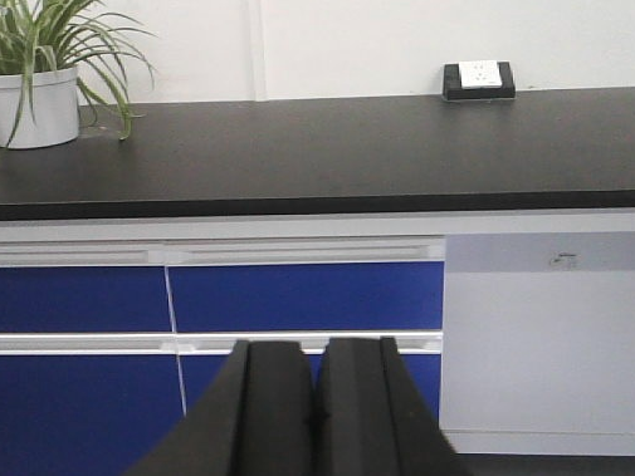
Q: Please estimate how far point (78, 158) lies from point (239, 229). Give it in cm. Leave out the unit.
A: 35.3
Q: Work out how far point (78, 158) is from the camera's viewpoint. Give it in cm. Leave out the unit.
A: 99.8
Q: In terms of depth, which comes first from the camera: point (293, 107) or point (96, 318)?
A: point (96, 318)
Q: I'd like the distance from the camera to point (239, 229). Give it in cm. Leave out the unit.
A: 81.6
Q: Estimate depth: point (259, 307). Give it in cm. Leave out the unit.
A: 87.8
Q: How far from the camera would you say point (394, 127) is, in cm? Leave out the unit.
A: 112.1
